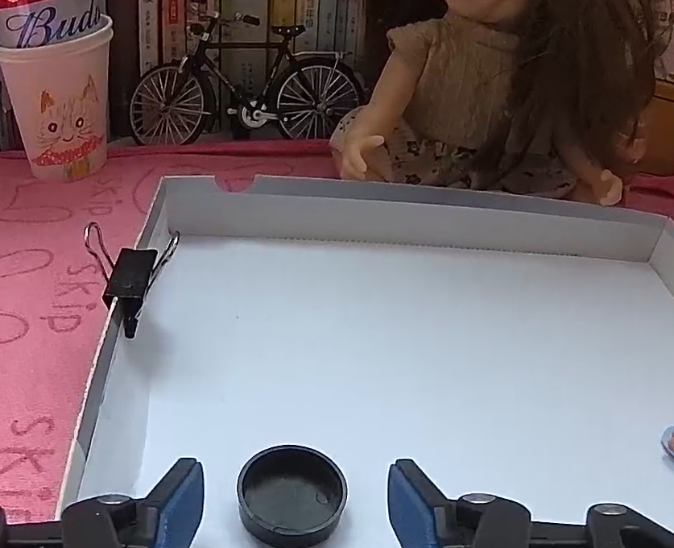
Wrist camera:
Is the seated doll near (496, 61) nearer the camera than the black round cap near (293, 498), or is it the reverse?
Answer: The black round cap
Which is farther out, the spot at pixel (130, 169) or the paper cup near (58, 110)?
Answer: The spot at pixel (130, 169)
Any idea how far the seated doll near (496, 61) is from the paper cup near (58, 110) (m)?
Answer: ~0.269 meters
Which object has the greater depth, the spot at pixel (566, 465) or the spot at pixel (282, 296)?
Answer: The spot at pixel (282, 296)
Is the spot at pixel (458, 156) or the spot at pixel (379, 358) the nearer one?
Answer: The spot at pixel (379, 358)
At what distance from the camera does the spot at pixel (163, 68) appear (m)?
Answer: ~0.412 meters
